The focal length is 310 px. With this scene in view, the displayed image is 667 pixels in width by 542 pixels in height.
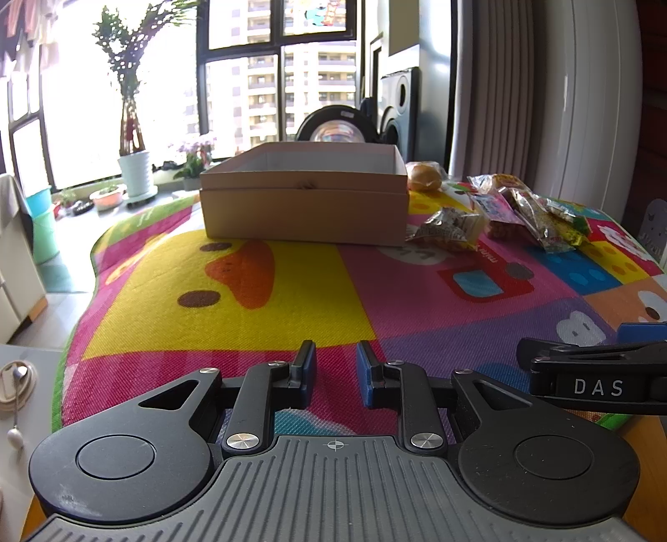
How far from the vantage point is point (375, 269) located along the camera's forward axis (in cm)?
25.1

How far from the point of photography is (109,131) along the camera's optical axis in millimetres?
2116

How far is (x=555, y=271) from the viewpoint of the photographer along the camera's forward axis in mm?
252

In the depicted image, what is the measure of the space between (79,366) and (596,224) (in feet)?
2.217

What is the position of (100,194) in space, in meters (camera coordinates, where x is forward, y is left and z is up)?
(2.127, 2.133, 0.737)

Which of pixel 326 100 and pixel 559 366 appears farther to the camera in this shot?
pixel 326 100

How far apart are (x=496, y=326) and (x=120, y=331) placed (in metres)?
0.255

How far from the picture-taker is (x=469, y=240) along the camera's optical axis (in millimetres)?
275

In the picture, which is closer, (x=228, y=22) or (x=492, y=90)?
(x=492, y=90)

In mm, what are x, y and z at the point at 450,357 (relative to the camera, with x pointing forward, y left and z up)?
(169, -65, -47)

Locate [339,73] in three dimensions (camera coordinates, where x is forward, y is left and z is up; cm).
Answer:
(233.6, -1.5, 179.3)

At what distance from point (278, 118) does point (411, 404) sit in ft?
9.288

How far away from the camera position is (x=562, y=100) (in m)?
0.620

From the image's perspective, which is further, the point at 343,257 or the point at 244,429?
the point at 343,257

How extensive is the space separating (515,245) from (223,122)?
2812 mm

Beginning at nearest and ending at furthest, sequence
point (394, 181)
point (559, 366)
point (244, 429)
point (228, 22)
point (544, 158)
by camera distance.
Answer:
1. point (244, 429)
2. point (559, 366)
3. point (394, 181)
4. point (544, 158)
5. point (228, 22)

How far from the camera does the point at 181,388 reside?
8.0cm

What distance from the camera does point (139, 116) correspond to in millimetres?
2095

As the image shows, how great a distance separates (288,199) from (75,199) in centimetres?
345.8

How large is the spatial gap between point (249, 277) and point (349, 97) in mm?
2744

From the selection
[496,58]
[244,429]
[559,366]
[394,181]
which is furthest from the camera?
[496,58]

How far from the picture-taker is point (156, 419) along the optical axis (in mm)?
61

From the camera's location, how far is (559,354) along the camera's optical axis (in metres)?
0.116
